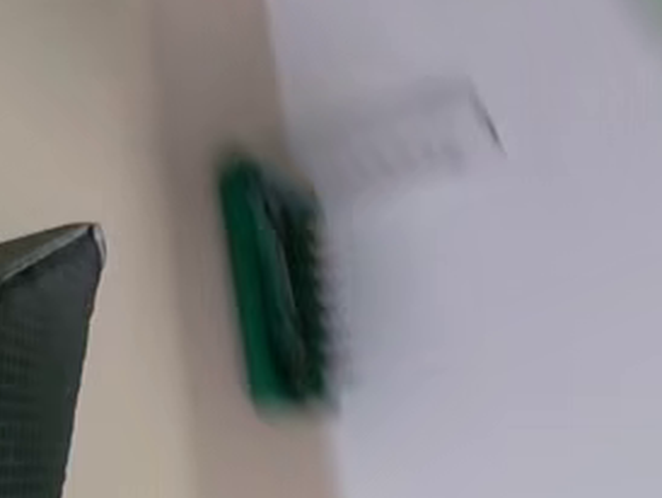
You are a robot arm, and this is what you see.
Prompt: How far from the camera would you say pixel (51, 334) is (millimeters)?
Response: approximately 88 millimeters

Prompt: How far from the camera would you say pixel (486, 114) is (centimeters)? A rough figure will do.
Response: approximately 64 centimeters

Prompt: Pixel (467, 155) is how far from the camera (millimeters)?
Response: approximately 635 millimeters

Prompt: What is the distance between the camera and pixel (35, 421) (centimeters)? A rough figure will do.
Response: approximately 8 centimeters

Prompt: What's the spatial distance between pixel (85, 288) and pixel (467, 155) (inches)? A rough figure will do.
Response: approximately 22 inches

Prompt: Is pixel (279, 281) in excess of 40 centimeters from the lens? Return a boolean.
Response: true

